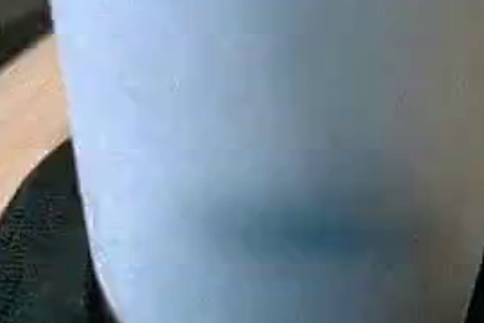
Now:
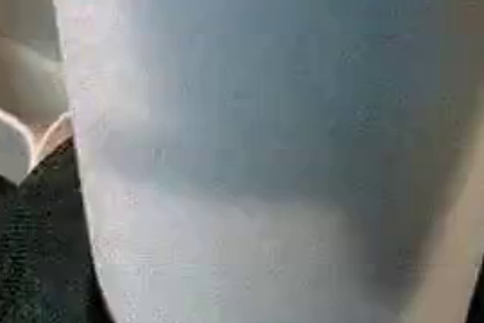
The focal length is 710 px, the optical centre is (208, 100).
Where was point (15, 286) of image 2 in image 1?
on the gripper
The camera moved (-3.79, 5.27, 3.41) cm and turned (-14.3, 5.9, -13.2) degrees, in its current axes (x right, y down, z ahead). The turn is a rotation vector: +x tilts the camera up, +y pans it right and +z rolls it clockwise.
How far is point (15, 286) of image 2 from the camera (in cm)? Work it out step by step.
In image 1: it moves with the camera, so can't triangulate
Depth by eye ~ 6.9 cm
